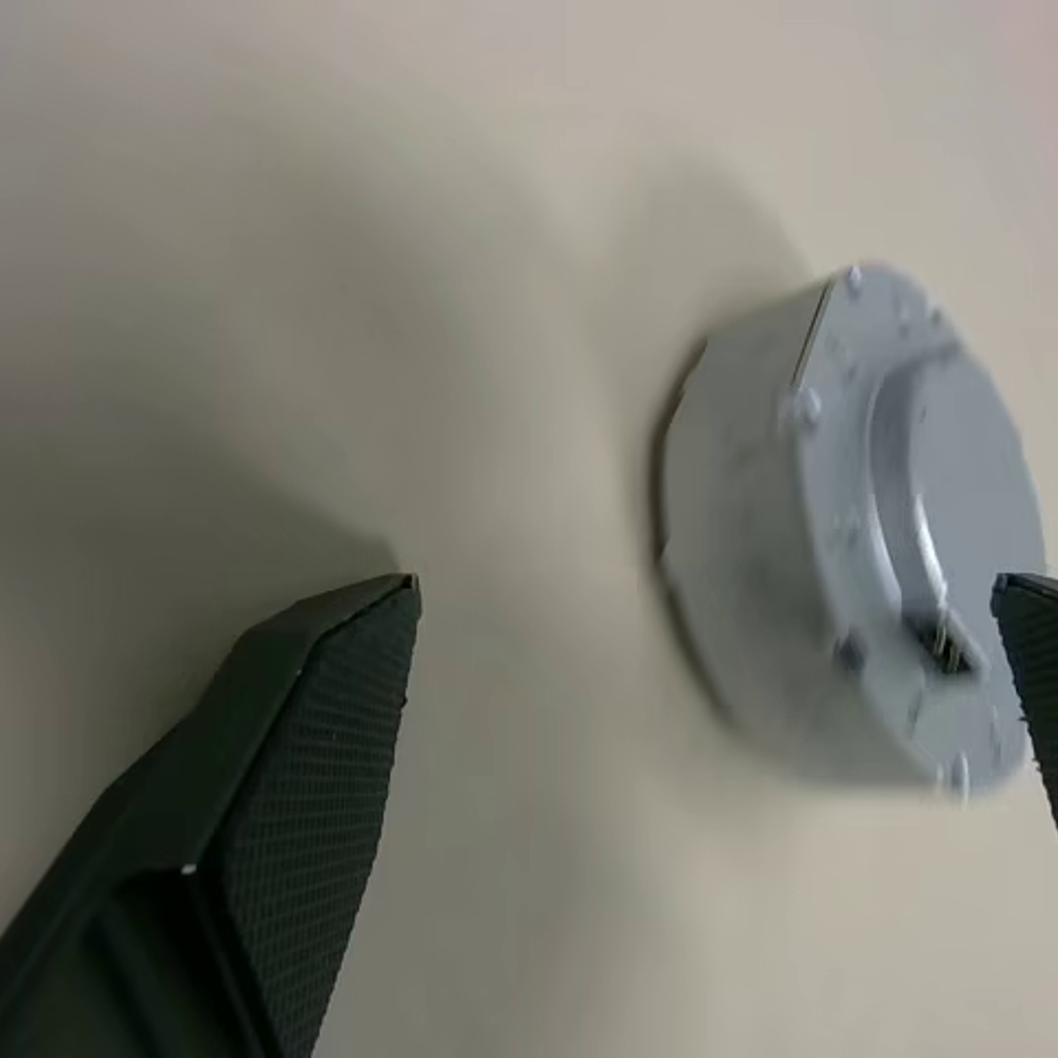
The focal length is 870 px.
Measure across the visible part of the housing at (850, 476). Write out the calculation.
True size ≈ 7.7 cm
Edges: (850, 267), (850, 783)
Apparent size = 783 − 267 = 516 px
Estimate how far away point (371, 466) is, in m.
0.097
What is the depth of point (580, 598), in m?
0.117
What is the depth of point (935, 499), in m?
0.123
